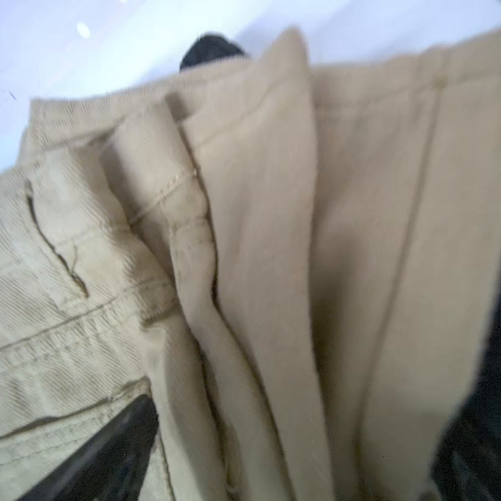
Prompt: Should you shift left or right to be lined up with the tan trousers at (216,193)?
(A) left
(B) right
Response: A

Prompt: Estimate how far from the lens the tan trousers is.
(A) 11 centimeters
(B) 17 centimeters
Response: A

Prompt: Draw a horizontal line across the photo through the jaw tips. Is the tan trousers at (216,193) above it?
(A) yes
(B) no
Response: A

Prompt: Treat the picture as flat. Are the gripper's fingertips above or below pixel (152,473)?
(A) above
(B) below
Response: A

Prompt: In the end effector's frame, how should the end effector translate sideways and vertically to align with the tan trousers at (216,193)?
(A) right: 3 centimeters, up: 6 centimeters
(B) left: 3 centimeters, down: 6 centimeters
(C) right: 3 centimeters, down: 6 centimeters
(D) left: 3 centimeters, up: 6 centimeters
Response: D

